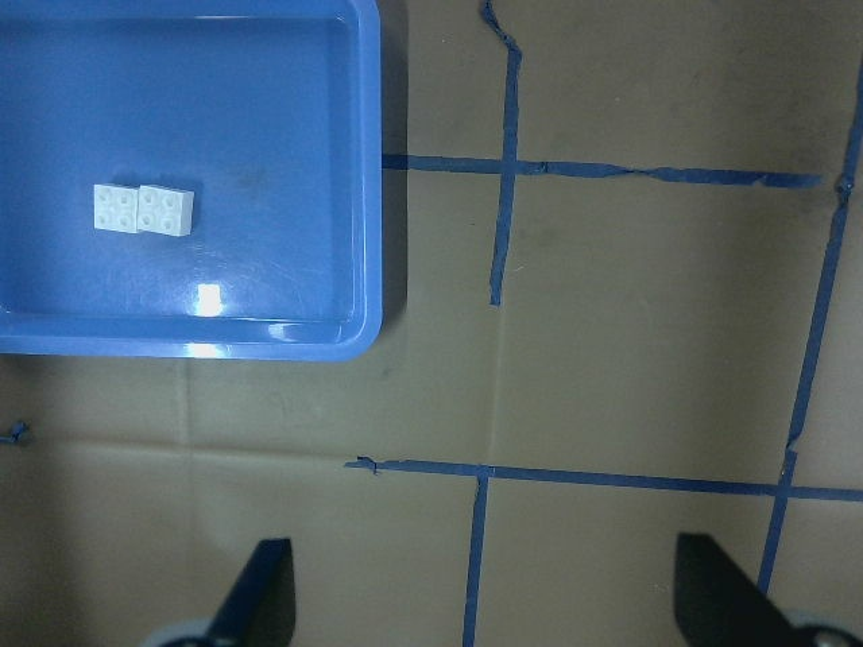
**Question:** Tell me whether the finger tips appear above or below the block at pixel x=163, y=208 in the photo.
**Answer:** Below.

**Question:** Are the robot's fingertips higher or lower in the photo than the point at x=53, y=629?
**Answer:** Higher.

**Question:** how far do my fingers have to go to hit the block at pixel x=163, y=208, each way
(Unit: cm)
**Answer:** 20.8 centimeters left, 11.4 centimeters up, 30.2 centimeters forward.

